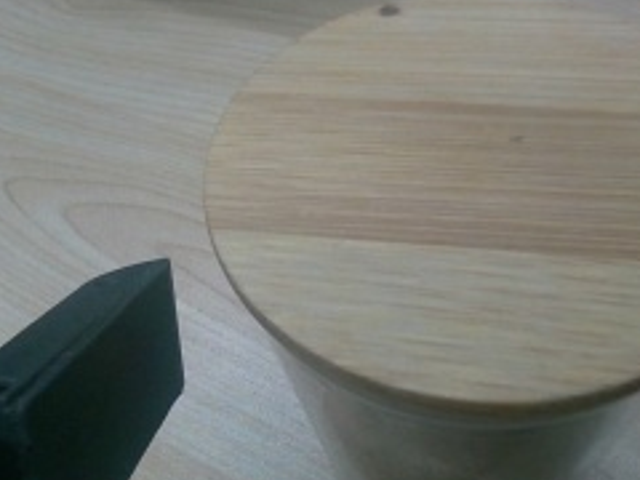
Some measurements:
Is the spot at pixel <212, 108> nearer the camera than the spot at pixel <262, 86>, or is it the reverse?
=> The spot at pixel <262, 86>
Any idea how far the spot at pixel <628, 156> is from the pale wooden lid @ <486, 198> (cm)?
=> 1.8 centimetres
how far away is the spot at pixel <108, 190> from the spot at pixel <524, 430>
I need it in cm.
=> 16.7 centimetres
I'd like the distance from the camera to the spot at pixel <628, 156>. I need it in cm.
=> 6.3 centimetres
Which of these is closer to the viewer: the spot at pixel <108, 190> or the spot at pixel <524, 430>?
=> The spot at pixel <524, 430>
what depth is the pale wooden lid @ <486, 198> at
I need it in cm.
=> 6.3 centimetres
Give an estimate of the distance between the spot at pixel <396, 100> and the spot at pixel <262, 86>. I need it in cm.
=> 1.8 centimetres
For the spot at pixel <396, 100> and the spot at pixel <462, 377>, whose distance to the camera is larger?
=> The spot at pixel <396, 100>
